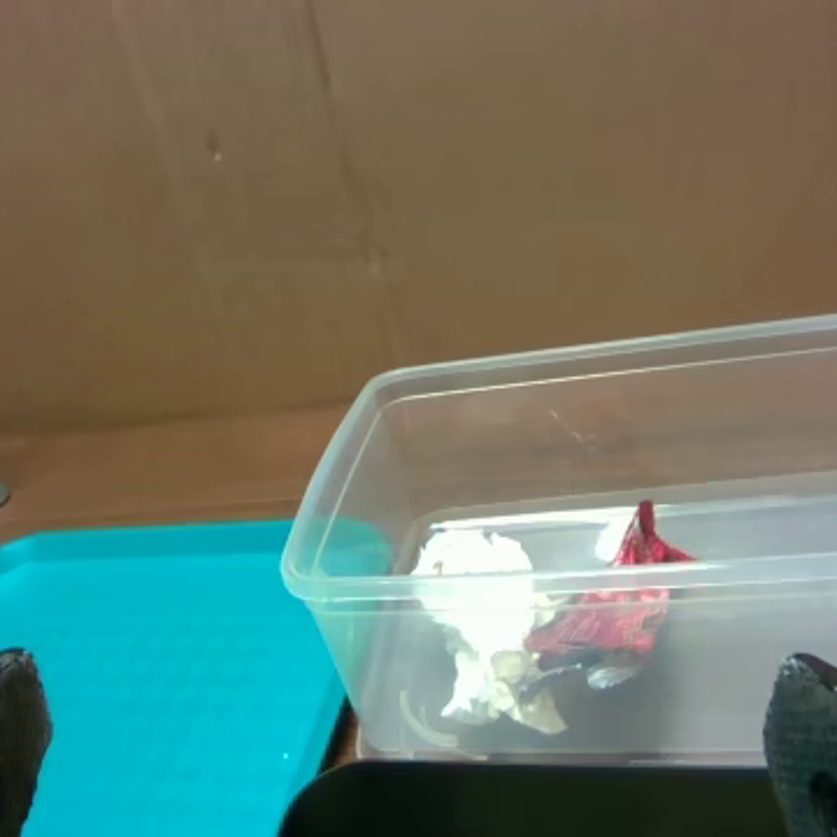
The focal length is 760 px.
(1) In gripper-forward terms, how far away is the red wrapper from the tips (mm)? Number only.
Solution: 129
(2) Would you need to slide right to line up with the red wrapper?
Solution: yes
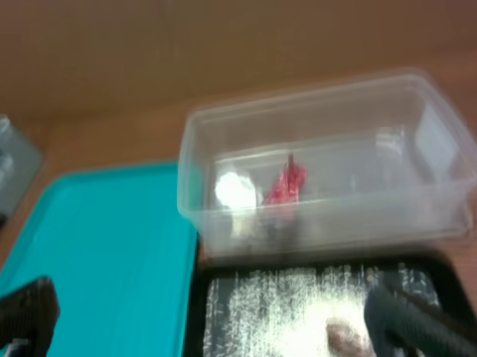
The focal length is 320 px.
(3) In gripper-forward terms, how far away is the black tray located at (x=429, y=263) from the tips (mm)? Number only.
Solution: 209
(4) Would you need to slide right to line up with the black tray?
Solution: yes
